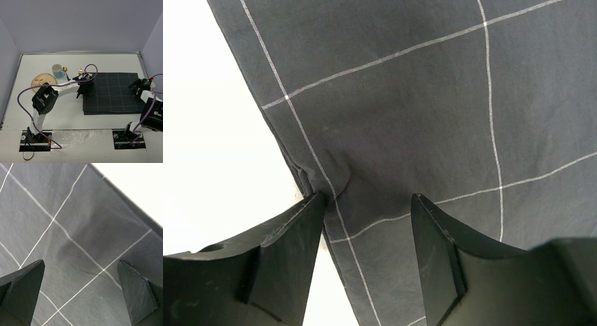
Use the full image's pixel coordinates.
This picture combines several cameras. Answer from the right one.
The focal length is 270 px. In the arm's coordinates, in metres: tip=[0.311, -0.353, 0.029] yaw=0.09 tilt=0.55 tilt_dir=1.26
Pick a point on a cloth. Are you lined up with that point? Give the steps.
Cloth: at (421, 102)
Spot straight below the gripper: (367, 197)
Error right in the image ≈ 0.026 m
Error up in the image ≈ 0.053 m
Image right, in the arm's axes = (cos(yaw), sin(yaw)) = (cos(0.09), sin(0.09)) = (0.996, 0.090)
Image up, in the arm's axes = (-sin(yaw), cos(yaw)) = (-0.090, 0.996)
Move = error right × image right + error up × image up = 0.026 × (0.996, 0.090) + 0.053 × (-0.090, 0.996) = (0.021, 0.055) m
Target = tip + move = (0.311, -0.353) + (0.021, 0.055) = (0.332, -0.298) m
Distance to move = √(0.021² + 0.055²) = 0.059 m
Lined up (within 0.02 m)? 0.059 ≥ 0.02, so no
